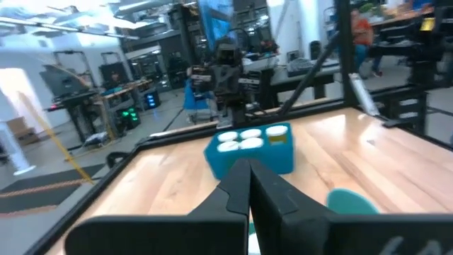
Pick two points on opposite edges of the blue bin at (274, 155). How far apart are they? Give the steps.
Real span: about 17.4 cm
Opposite edges: (205, 156), (293, 147)
Apparent span = sqrt((293 - 205)^2 + (156 - 147)^2) = 88 px
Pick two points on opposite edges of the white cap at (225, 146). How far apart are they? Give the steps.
Real span: about 4.5 cm
Opposite edges: (217, 148), (238, 144)
Apparent span = sqrt((238 - 217)^2 + (148 - 144)^2) = 21 px
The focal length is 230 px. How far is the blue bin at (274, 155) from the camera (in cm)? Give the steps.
Depth = focal length * real span / apparent span = 230 * 17.4 / 88 = 45.5 cm
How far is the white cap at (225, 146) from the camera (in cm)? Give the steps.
Depth = focal length * real span / apparent span = 230 * 4.5 / 21 = 49.3 cm
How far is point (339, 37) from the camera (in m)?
0.68
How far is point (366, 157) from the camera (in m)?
0.44
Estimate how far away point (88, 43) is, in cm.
480.1
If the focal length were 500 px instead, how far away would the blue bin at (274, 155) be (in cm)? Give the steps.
Depth = focal length * real span / apparent span = 500 * 17.4 / 88 = 98.9 cm
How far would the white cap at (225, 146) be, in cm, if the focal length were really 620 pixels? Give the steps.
Depth = focal length * real span / apparent span = 620 * 4.5 / 21 = 132.9 cm
